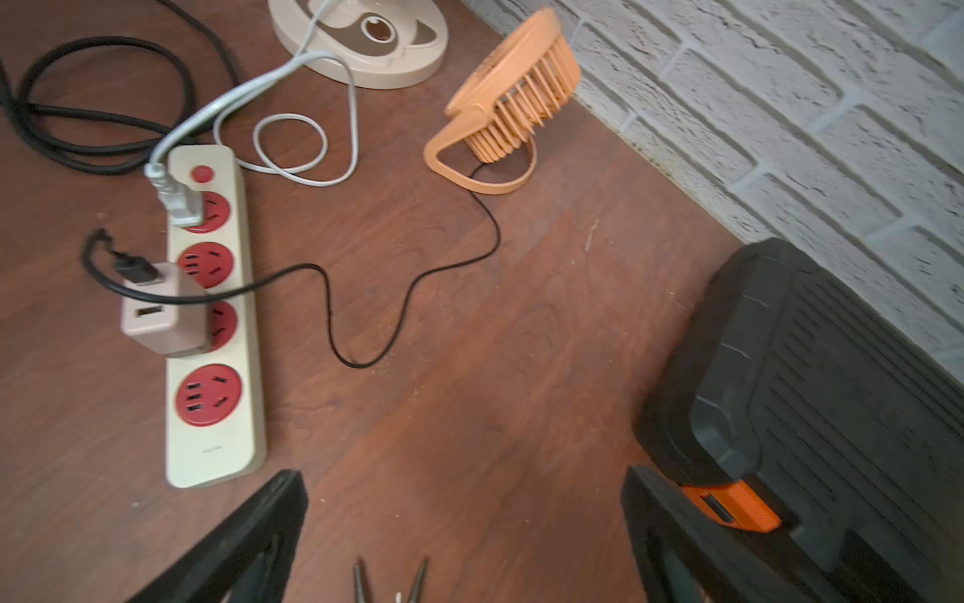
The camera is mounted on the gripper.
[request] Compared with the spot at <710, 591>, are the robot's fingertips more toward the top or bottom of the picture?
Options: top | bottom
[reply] top
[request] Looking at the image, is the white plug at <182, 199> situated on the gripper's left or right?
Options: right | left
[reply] left
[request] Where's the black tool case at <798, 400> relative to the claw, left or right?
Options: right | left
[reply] right
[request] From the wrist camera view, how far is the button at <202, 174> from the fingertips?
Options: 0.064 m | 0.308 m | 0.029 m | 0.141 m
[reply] 0.308 m
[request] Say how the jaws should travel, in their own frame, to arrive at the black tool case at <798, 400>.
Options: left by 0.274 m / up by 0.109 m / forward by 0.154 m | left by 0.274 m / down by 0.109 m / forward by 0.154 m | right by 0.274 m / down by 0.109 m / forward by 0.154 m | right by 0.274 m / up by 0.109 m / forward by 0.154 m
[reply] right by 0.274 m / down by 0.109 m / forward by 0.154 m
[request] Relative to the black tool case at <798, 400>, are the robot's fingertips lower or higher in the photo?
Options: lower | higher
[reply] lower
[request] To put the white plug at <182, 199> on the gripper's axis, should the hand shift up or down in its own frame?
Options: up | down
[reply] up
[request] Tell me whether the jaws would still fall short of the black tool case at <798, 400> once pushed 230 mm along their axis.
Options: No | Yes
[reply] No
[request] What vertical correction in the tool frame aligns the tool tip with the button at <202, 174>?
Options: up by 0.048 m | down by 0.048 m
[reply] up by 0.048 m
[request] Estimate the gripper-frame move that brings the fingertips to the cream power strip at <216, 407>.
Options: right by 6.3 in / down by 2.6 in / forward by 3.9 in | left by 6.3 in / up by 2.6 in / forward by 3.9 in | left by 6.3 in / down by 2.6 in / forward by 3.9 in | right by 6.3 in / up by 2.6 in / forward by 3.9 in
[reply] left by 6.3 in / down by 2.6 in / forward by 3.9 in
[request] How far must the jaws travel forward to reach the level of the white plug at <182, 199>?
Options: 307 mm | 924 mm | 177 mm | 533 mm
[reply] 177 mm
